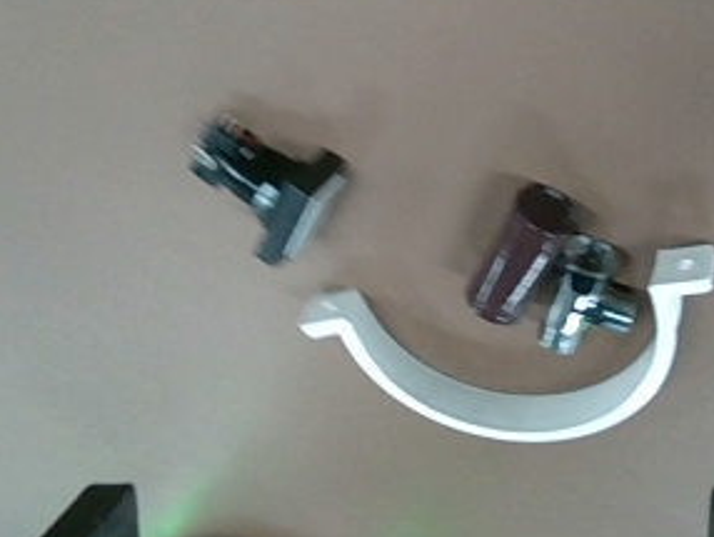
Does the brown cylinder at pixel (523, 248) fall at a range of less than 17 cm from the camera?
No.
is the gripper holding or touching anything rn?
No, it isn't holding or touching anything in view.
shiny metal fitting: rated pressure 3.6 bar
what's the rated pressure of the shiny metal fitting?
3.6 bar
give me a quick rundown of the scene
A few hardware-type parts lie on a plain brownish surface. A white curved bracket sits below a dark reddish-brown cylinder and a shiny metal fitting, with a black and grey part off to the upper left. Dark gripper tips show at the bottom corners, with a faint green glow near the bottom edge.
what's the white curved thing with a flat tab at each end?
a half-round pipe clamp or bracket
